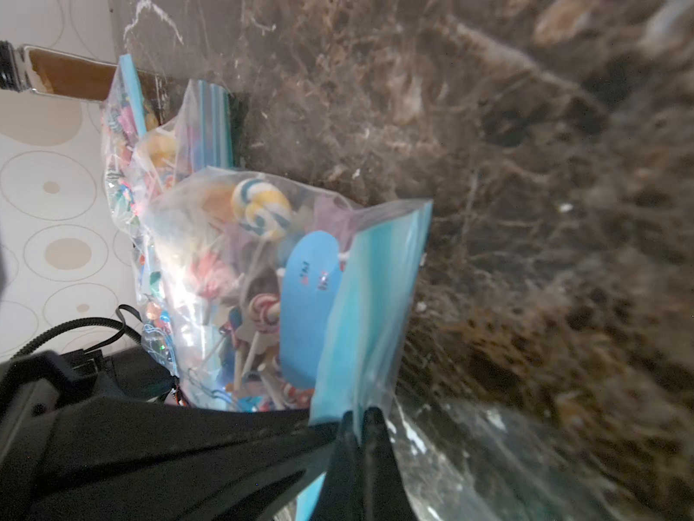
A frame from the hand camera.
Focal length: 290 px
Is point (413, 109) farther from the camera than point (27, 324)?
A) Yes B) No
-> B) No
Is point (457, 218) farther from the camera than point (323, 126)?
A) No B) Yes
-> A) No
Is point (207, 24) farther from the camera than point (29, 56)?
A) No B) Yes
-> A) No
